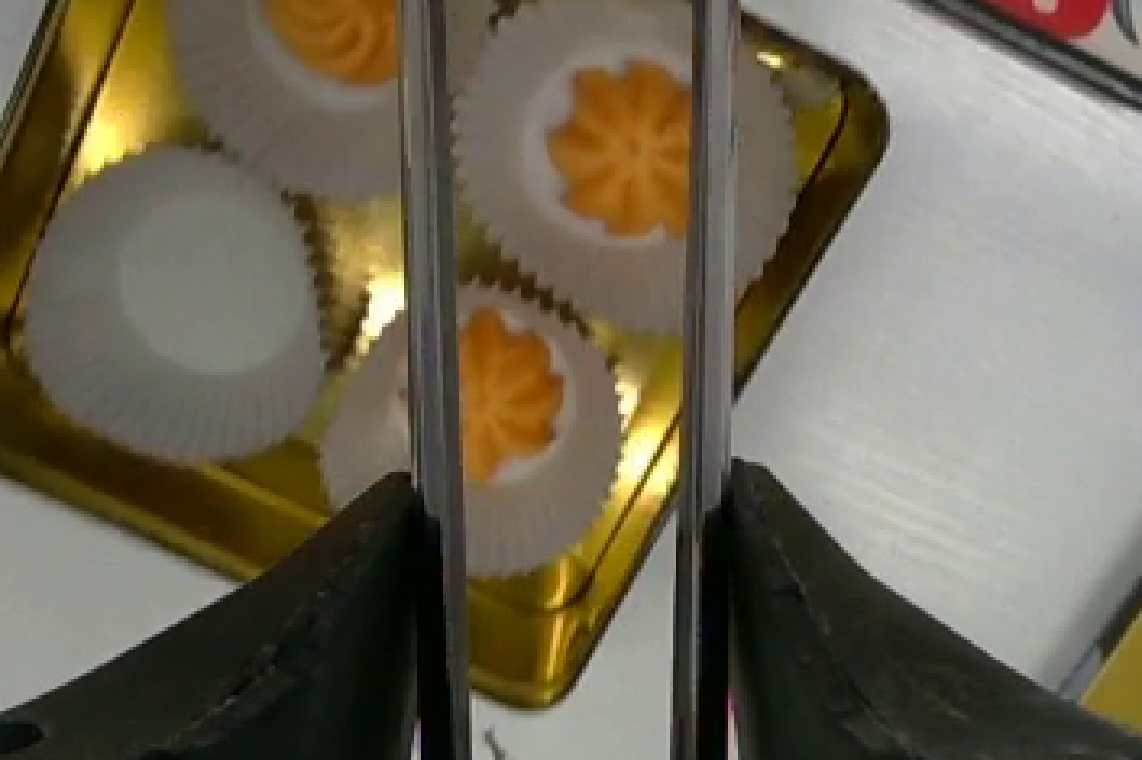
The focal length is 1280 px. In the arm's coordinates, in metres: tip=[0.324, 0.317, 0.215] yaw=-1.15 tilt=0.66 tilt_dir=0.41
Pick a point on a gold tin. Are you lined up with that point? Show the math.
Gold tin: pixel (92, 98)
Going straight down, the gripper lands at: (593, 270)
Gap right in the picture ≈ -0.111 m
Gap up in the picture ≈ 0.042 m
Picture right, in the arm's axes = (cos(yaw), sin(yaw)) = (cos(-1.15), sin(-1.15)) = (0.408, -0.913)
Picture up, in the arm's axes = (-sin(yaw), cos(yaw)) = (0.913, 0.408)
Move = gap right * picture right + gap up * picture up = -0.111 * (0.408, -0.913) + 0.042 * (0.913, 0.408) = (-0.007, 0.118) m
Target = tip + move = (0.324, 0.317) + (-0.007, 0.118) = (0.317, 0.435) m
Distance to move = sqrt((-0.007)^2 + 0.118^2) = 0.118 m
Lined up (within 0.02 m)? 0.118 >= 0.02, so no
